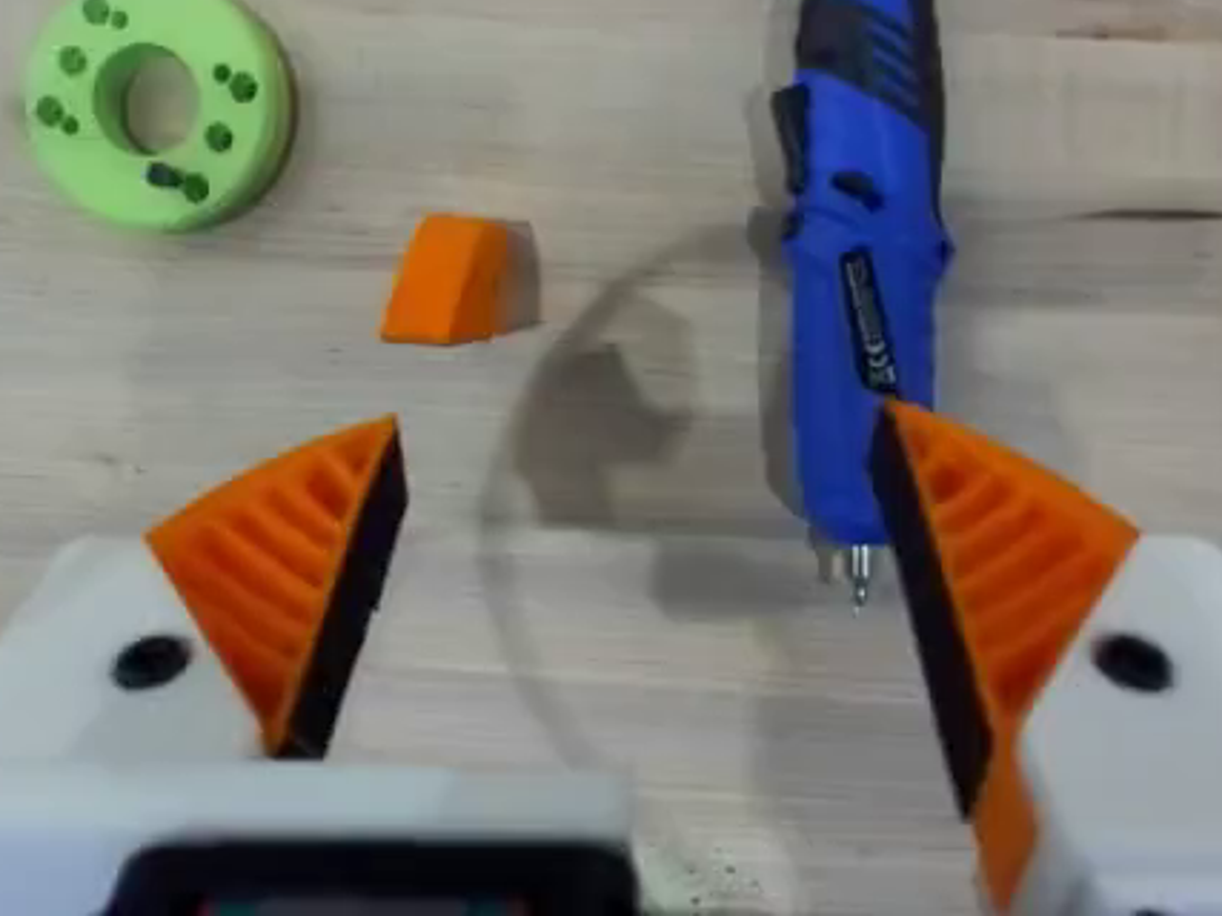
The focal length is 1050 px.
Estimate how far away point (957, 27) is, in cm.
35.9
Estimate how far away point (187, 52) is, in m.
0.356
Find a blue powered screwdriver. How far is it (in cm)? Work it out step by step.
Location: (868, 247)
Edge pixels: (787, 260), (950, 251)
Apparent span = √((950 - 787)² + (260 - 251)²) = 163 px
Real span ≈ 5.2 cm
Depth = focal length × real span / apparent span = 1050 × 5.2 / 163 = 33.5 cm
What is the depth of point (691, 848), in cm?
38.7
